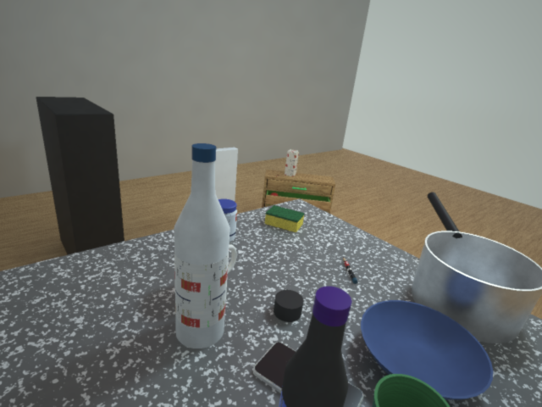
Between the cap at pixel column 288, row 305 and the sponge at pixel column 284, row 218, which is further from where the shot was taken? The sponge.
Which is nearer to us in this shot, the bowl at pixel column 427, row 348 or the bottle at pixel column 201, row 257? The bottle.
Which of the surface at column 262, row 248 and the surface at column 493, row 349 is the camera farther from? The surface at column 262, row 248.
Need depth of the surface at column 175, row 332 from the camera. 0.513 m.
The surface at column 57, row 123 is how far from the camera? 1.503 m.
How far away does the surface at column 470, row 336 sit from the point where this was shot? 0.513 m.
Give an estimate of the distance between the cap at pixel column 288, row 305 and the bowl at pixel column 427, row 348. 0.236 m.
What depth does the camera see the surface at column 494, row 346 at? 0.557 m.
